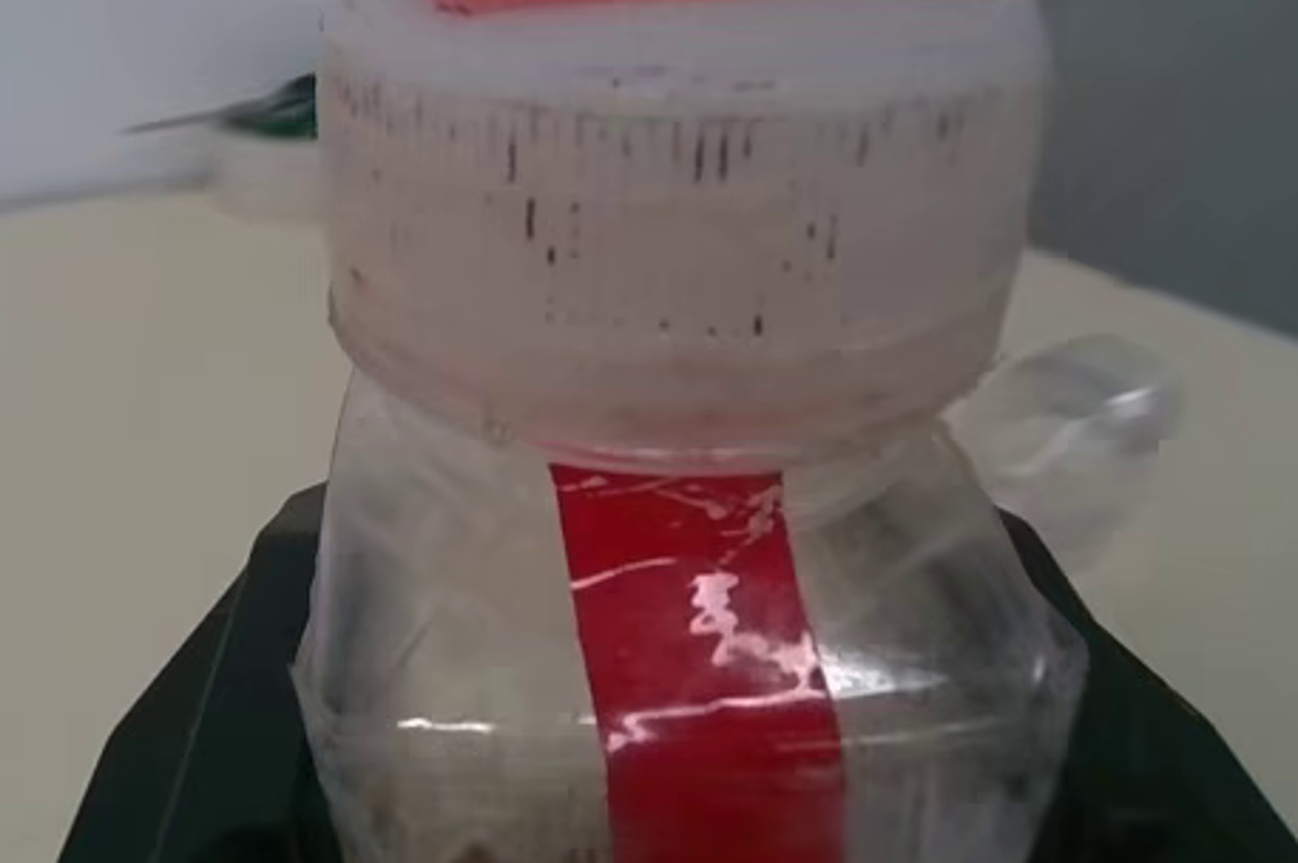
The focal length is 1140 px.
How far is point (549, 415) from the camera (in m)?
0.06
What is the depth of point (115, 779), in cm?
6.2
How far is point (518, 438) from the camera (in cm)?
6.4
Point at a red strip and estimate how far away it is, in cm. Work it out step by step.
Location: (697, 637)
Edge pixels: (607, 781), (838, 751)
Size in the image = √((838 − 607)² + (781 − 751)²) = 233 px
Physical size ≈ 1.2 cm
Depth = focal length × physical size ÷ size in the image = 1140 × 1.2 ÷ 233 = 5.9 cm
